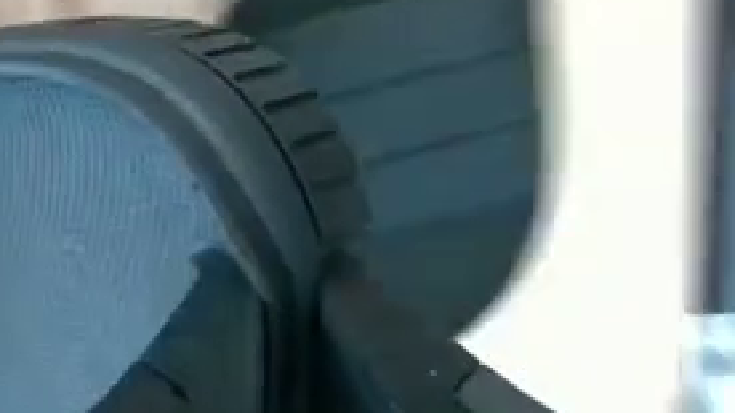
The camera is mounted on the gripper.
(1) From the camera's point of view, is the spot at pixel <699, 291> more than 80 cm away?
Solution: nope
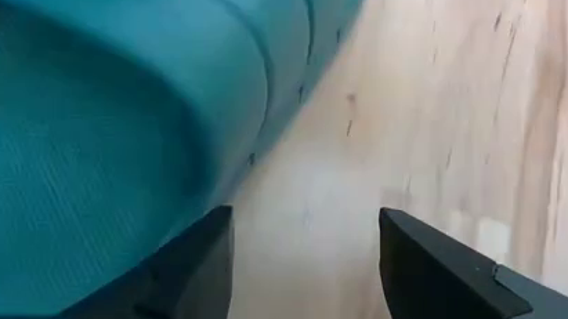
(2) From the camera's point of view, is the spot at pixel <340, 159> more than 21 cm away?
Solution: nope
